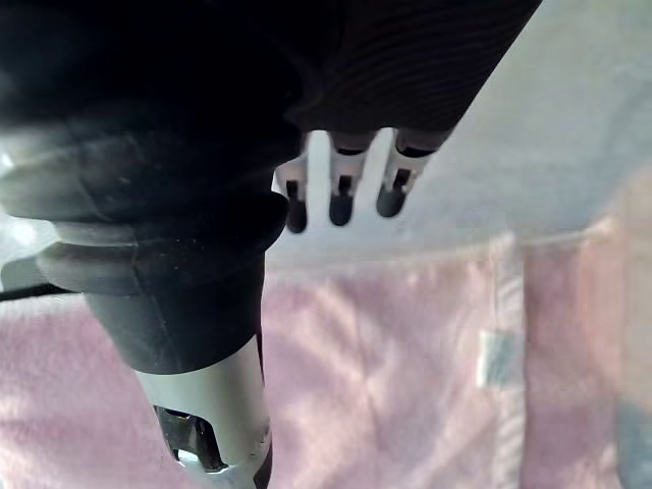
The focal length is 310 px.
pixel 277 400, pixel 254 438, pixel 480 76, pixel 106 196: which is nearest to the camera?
pixel 106 196

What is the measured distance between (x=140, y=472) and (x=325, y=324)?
187 mm

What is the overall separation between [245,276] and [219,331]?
13 mm

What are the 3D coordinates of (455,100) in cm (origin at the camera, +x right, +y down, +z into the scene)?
(3.2, -3.7, 7.2)

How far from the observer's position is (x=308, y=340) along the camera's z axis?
0.228m

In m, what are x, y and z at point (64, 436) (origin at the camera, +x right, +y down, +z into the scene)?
(-0.198, 0.139, 0.239)

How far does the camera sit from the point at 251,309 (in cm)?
6.9

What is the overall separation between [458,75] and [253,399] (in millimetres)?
90

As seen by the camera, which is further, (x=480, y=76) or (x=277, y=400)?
(x=277, y=400)

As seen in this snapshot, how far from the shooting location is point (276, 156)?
0.056m

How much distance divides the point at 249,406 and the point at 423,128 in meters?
0.087

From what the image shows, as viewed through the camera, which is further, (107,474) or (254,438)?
(107,474)

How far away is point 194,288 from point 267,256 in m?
0.165

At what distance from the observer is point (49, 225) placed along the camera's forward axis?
0.718 feet

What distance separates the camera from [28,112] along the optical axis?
3.9 centimetres

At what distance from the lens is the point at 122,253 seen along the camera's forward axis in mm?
52

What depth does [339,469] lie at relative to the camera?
23.5 centimetres

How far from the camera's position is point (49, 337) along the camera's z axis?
23.2 centimetres

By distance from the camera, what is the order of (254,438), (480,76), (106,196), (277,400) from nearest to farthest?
(106,196), (480,76), (254,438), (277,400)

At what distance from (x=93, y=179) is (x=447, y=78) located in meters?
0.068

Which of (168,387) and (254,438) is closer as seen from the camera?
(168,387)

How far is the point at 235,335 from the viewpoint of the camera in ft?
0.224

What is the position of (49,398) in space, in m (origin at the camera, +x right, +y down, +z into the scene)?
(-0.208, 0.108, 0.237)
